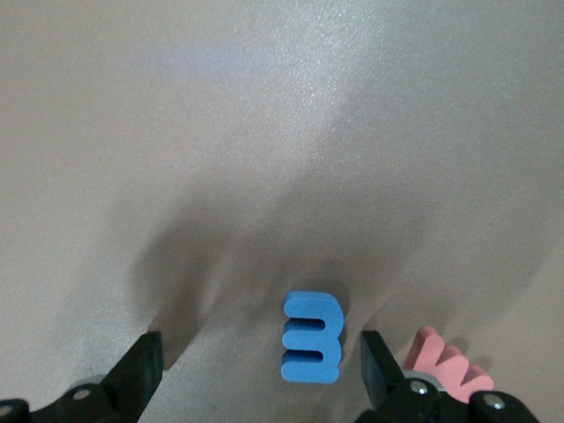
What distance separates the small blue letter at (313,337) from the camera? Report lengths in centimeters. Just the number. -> 13.8
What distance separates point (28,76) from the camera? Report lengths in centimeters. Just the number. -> 13.1
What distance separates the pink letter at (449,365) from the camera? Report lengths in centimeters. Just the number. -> 13.7
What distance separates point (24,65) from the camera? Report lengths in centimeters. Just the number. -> 13.1
